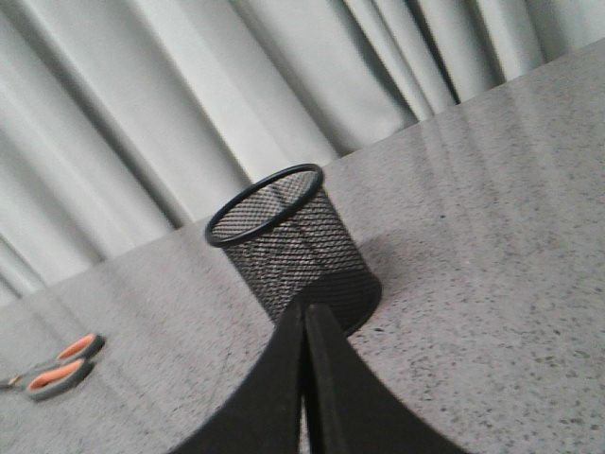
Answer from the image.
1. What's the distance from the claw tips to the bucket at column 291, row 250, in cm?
15.6 centimeters
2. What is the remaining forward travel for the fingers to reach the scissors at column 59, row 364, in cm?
29.1 centimeters
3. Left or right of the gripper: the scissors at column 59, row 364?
left
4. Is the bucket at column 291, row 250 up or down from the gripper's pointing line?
down
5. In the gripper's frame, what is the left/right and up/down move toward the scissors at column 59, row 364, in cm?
left: 24.3 centimeters; down: 23.1 centimeters
